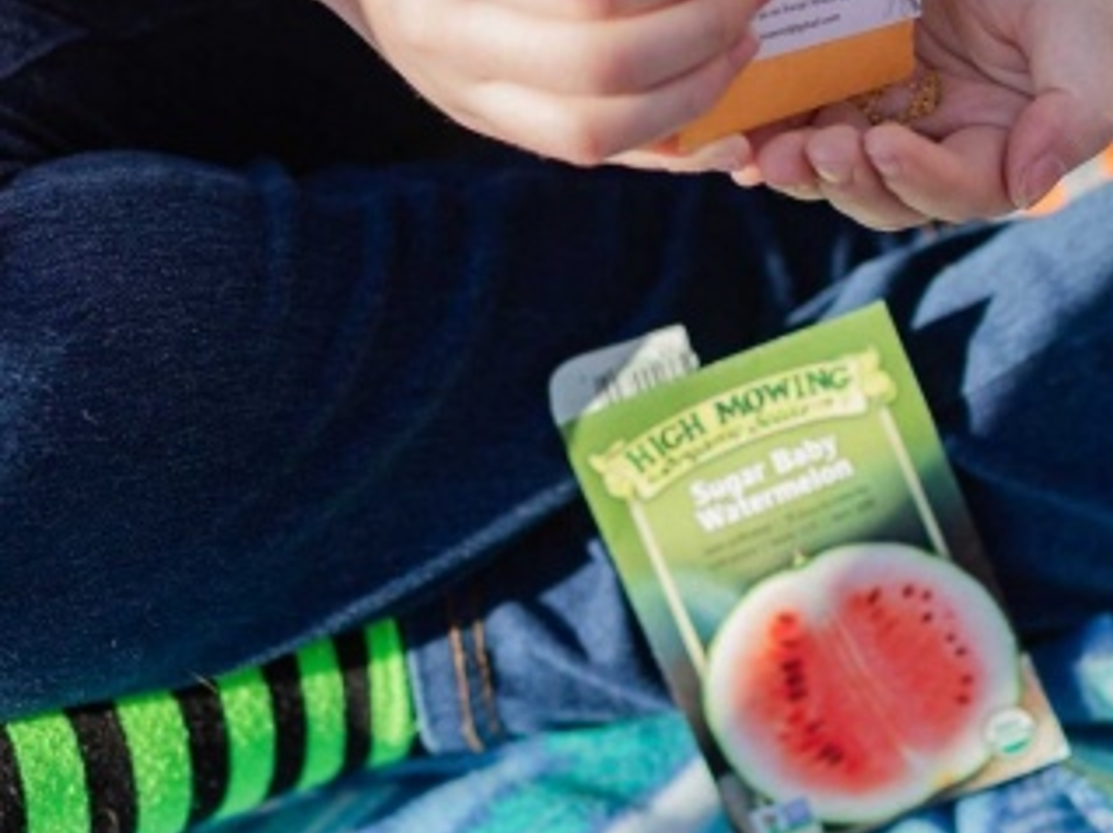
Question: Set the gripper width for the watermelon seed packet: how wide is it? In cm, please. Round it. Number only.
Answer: 8

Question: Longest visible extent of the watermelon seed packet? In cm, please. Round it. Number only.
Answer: 12

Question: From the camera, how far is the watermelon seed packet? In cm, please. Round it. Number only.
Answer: 77

